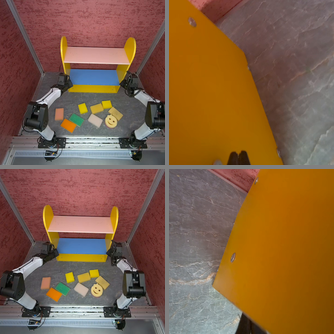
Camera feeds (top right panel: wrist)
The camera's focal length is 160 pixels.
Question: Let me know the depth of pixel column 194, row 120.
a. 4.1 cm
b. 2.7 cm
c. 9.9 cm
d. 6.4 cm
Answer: c. 9.9 cm

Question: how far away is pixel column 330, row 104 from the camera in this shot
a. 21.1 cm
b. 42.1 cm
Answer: a. 21.1 cm

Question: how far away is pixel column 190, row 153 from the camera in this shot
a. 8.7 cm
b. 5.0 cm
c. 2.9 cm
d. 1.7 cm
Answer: a. 8.7 cm

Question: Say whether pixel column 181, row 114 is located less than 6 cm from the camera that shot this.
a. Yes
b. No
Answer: b. No

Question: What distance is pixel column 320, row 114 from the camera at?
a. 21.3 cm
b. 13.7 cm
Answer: a. 21.3 cm

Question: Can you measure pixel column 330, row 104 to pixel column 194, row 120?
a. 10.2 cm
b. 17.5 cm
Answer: b. 17.5 cm

